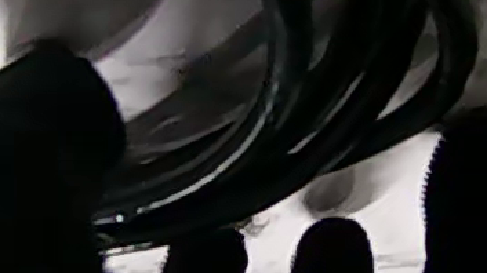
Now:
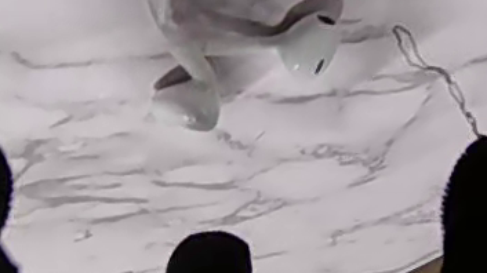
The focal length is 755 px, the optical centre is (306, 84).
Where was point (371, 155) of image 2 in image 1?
out of view
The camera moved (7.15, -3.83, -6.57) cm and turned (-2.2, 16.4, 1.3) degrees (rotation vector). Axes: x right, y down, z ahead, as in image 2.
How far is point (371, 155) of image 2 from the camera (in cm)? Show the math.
In image 1: out of view, so can't triangulate
Depth by eye ≈ 26.5 cm
